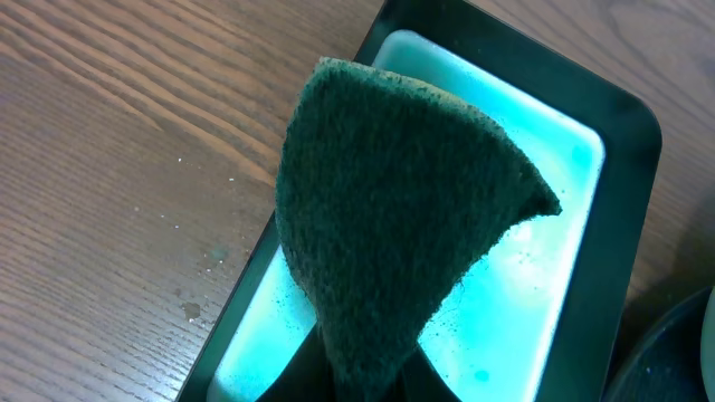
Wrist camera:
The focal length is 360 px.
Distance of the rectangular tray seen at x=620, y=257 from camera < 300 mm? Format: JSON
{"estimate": true}
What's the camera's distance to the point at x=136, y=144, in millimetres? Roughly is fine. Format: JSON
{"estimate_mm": 201}
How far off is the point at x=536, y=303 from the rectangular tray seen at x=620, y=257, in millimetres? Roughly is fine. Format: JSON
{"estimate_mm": 53}
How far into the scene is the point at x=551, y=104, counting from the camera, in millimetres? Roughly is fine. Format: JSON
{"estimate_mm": 247}
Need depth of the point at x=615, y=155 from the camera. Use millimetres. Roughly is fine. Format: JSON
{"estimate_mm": 242}
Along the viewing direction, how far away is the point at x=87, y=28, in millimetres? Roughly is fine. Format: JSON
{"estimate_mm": 207}
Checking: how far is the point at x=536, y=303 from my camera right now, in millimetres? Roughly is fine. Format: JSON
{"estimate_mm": 223}
